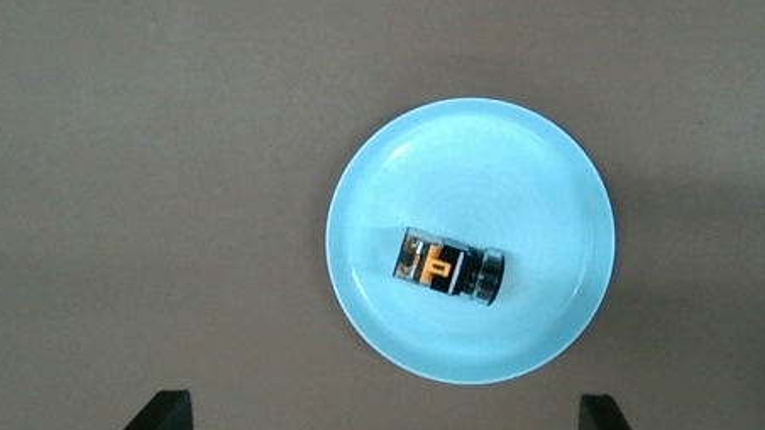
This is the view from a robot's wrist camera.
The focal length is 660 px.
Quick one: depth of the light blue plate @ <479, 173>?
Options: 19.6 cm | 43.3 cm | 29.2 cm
43.3 cm
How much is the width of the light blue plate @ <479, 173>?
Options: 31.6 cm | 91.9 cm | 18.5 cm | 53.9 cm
18.5 cm
